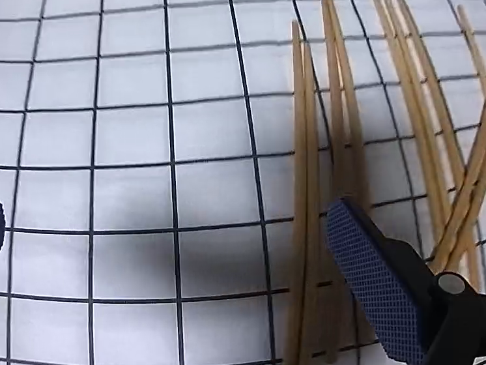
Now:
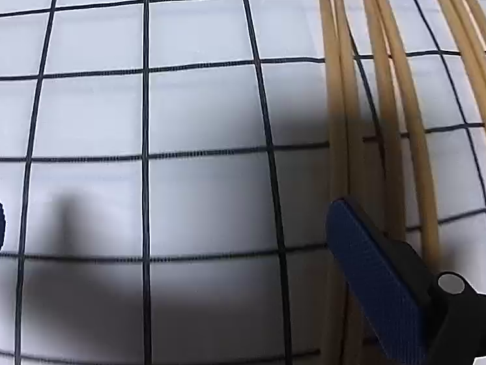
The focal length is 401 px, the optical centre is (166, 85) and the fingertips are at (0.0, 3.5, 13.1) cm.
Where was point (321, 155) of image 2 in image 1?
[289, 160]
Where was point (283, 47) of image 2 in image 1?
[265, 85]
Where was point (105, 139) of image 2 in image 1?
[145, 152]
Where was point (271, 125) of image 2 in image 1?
[256, 141]
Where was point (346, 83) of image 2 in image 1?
[309, 110]
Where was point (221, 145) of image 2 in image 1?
[220, 154]
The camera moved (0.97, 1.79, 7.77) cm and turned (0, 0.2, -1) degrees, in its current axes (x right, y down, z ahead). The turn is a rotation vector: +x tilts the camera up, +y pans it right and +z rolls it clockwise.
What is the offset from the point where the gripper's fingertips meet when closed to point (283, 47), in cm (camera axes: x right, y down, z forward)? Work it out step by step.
Match in image 1: (265, 85)
Lens distortion: small
Without the rotation = (265, 85) rotated by (0, -0.2, 1) degrees = (264, 87)
Disparity in y = 87 - 47 = 40 px
Pixels from centre = 87 - 85 = 2 px
Depth = (focal length · move down - pixels from centre · move ahead) / disparity = (401 · 1.79 - 2 · 7.77) / 40 = (717.79 - 15.54) / 40 = 702.25 / 40 = 17.6 cm
Right of the camera ≈ 5.3 cm
Down from the camera ≈ -1.7 cm
Offset = (right, down, depth) - fingertips = (5.3, -1.7, 17.6) - (0.0, 3.5, 13.1) = (5.3, -5.2, 4.5) cm
Between the fingers? no
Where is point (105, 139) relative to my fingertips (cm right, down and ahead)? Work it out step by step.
Match in image 1: (145, 152)
Lens distortion: small
Without the rotation = (145, 152) rotated by (0, -0.2, 1) degrees = (142, 152)
Disparity in x = 142 - 105 = 37 px
Pixels from centre = 142 - 166 = -24 px
Depth = (focal length · move right - pixels from centre · move ahead) / disparity = (401 · 0.97 - (-24) · 7.77) / 37 = (388.97 - (-186.48)) / 37 = 575.45 / 37 = 15.6 cm
Right of the camera = (x - centre x) · depth / focal length = (105 - 166) · 15.6 / 401 = -2.4 cm
Down from the camera = (y - centre y) · depth / focal length = (139 - 85) · 15.6 / 401 = 2.1 cm
Offset = (right, down, depth) - fingertips = (-2.4, 2.1, 15.6) - (0.0, 3.5, 13.1) = (-2.4, -1.4, 2.5) cm
Between the fingers? no
